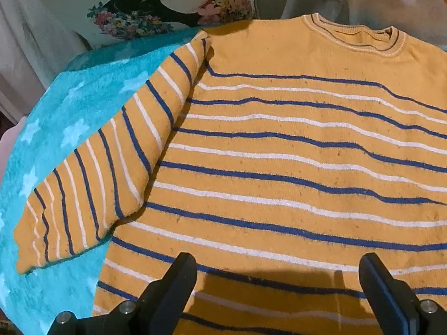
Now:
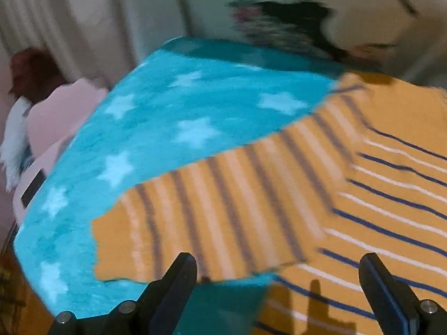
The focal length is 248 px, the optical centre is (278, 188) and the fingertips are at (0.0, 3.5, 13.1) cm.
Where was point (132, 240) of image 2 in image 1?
[34, 235]
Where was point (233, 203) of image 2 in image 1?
[89, 183]
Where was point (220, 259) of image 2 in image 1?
[81, 233]
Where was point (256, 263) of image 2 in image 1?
[98, 229]
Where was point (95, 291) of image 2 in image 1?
[23, 286]
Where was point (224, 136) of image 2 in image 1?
[90, 129]
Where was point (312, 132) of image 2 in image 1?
[141, 98]
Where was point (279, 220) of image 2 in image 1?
[112, 187]
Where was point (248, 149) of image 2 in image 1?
[101, 132]
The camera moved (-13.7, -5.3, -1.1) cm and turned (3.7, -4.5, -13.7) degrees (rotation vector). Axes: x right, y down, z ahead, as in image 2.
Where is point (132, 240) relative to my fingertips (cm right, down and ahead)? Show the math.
Same point in image 1: (34, 235)
Lens distortion: too large to triangulate
Estimated depth ≈ 21.2 cm
Right of the camera ≈ -14.5 cm
Down from the camera ≈ 5.1 cm
From the fingertips = (right, down, depth) - fingertips = (-14.5, 5.1, 21.2) - (0.0, 3.5, 13.1) = (-14.5, 1.6, 8.1) cm
Would the fingertips close on that exact spot? no
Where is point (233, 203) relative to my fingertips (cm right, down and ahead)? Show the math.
Same point in image 1: (89, 183)
Lens distortion: too large to triangulate
Estimated depth ≈ 23.5 cm
Right of the camera = (x - centre x) × depth / focal length = (233 - 278) × 23.5 / 248 = -4.3 cm
Down from the camera = (y - centre y) × depth / focal length = (203 - 188) × 23.5 / 248 = 1.4 cm
From the fingertips = (right, down, depth) - fingertips = (-4.3, 1.4, 23.5) - (0.0, 3.5, 13.1) = (-4.3, -2.1, 10.4) cm
Would the fingertips close on that exact spot? no
